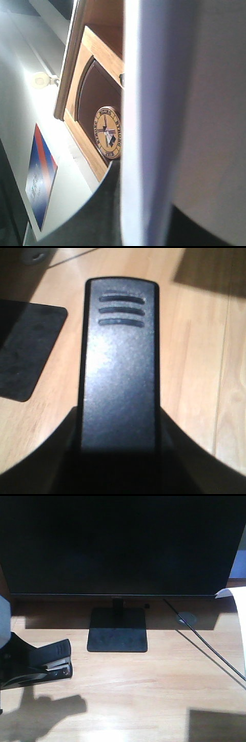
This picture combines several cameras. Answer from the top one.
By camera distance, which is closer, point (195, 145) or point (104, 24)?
point (195, 145)

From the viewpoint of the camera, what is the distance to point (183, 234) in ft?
0.21

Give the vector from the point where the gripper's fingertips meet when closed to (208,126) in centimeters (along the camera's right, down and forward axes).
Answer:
(10.7, -2.1, 19.9)

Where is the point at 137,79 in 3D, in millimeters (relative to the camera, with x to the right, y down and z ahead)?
(4, -11, 64)

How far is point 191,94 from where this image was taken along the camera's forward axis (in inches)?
12.35

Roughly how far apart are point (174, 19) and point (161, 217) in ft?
0.22

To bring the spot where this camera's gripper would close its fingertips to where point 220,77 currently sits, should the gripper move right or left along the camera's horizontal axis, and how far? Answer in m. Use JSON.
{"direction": "right", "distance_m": 0.112}

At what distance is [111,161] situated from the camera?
75.7 cm

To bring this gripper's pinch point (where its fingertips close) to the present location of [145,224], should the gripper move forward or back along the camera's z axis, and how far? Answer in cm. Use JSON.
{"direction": "back", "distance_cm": 5.2}

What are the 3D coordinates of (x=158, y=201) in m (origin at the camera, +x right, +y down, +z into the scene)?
(0.011, 0.025, 0.082)

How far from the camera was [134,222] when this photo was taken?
9.0 cm

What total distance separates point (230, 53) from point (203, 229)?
0.27 m

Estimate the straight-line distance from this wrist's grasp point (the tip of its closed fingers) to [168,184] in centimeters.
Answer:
3.0

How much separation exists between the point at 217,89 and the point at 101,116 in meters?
0.49

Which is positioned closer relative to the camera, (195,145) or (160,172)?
(160,172)

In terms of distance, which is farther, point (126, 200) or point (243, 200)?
point (243, 200)

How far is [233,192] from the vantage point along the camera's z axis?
33.8 cm

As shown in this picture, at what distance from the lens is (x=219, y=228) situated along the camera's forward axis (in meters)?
0.34

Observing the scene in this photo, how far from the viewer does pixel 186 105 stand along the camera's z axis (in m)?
0.32

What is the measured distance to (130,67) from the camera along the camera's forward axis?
0.07m

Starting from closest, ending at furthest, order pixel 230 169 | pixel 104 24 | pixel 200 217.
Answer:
1. pixel 200 217
2. pixel 230 169
3. pixel 104 24

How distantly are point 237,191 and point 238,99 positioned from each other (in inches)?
4.87

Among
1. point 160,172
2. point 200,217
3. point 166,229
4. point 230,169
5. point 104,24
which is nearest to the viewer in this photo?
point 166,229

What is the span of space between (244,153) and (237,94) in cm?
7.7

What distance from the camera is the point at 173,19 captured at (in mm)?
89

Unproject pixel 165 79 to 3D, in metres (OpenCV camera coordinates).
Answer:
(0.015, -0.016, 0.090)

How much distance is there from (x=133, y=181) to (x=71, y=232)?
1.45 inches
